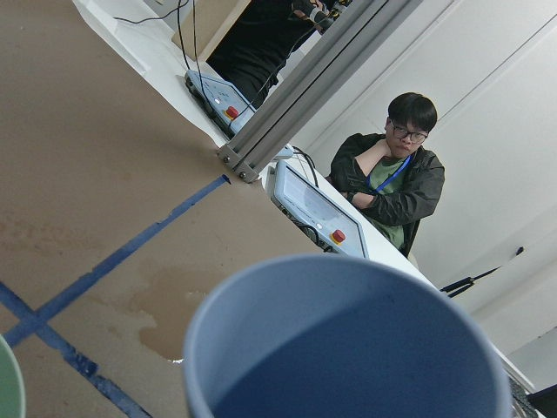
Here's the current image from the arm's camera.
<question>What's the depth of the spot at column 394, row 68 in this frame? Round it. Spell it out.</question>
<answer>two hundred twenty-six centimetres</answer>
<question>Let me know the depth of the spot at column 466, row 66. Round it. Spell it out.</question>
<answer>two hundred nineteen centimetres</answer>
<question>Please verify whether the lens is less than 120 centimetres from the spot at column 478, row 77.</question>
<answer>no</answer>
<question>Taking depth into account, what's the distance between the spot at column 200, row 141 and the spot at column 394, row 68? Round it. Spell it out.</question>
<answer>one hundred ninety-six centimetres</answer>
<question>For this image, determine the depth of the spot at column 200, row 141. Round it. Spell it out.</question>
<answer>fifty-nine centimetres</answer>
